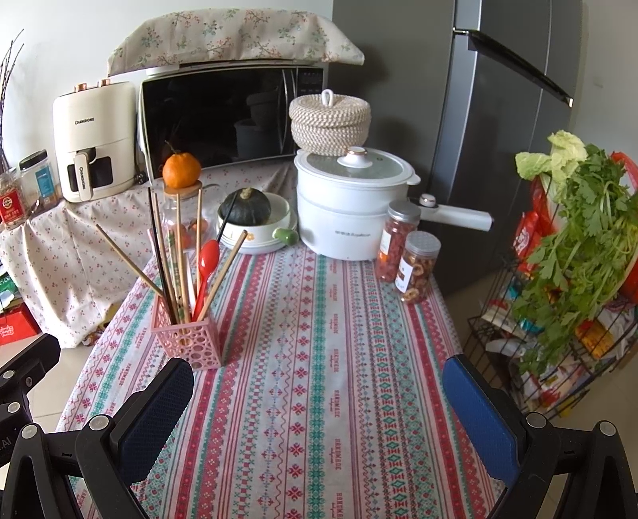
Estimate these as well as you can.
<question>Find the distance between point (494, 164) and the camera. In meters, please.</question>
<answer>0.696</answer>
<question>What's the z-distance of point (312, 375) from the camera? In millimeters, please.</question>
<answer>394</answer>
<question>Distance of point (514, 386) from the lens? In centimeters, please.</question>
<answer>46.6</answer>
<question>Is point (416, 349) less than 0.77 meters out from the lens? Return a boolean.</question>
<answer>true</answer>
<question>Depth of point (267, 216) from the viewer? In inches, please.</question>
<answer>23.3</answer>
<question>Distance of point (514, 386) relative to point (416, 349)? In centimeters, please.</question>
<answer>26.5</answer>
